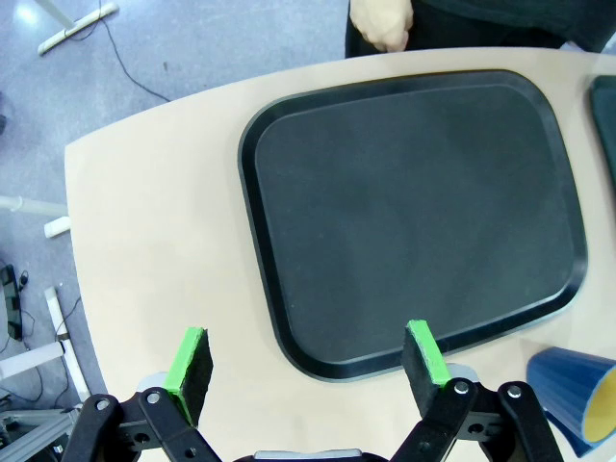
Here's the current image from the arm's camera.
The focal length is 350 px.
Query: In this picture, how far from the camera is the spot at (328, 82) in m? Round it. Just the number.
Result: 0.32
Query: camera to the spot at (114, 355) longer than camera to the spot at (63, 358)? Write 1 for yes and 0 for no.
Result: 0
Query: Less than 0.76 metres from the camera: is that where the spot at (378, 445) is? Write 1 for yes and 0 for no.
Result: 1
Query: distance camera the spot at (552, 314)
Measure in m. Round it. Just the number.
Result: 0.29
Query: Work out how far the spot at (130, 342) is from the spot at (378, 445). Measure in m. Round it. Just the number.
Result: 0.27
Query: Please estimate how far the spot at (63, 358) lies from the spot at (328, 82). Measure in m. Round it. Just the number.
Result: 1.54
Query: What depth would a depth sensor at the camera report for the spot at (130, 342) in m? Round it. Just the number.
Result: 0.31
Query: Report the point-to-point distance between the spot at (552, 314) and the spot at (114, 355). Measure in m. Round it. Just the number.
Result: 0.46
